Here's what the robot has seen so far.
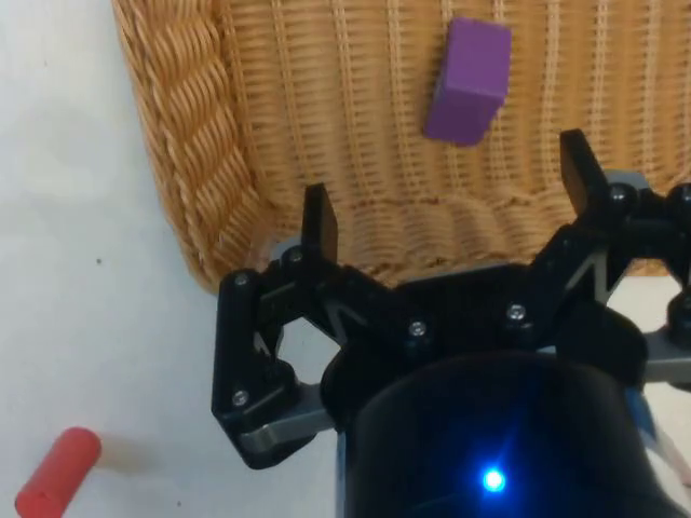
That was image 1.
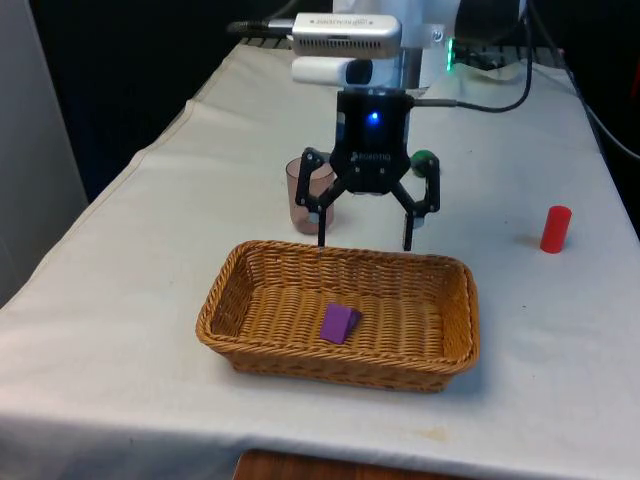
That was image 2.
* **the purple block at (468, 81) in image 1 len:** 5.8 centimeters
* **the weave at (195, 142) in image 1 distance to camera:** 30.4 centimeters
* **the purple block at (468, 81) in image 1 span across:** 3.2 centimeters
